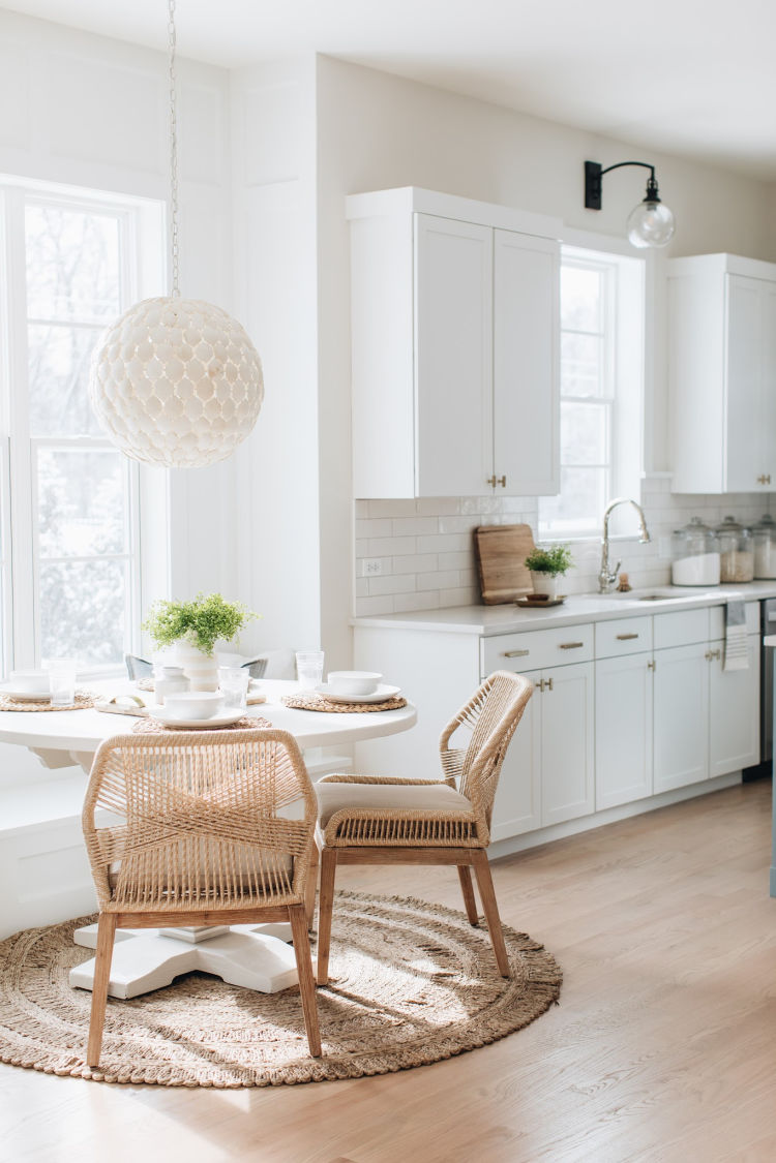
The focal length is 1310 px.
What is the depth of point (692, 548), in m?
6.539
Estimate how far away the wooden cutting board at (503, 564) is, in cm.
551.2
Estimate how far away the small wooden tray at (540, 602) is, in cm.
527.7
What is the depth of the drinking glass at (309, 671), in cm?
363.5
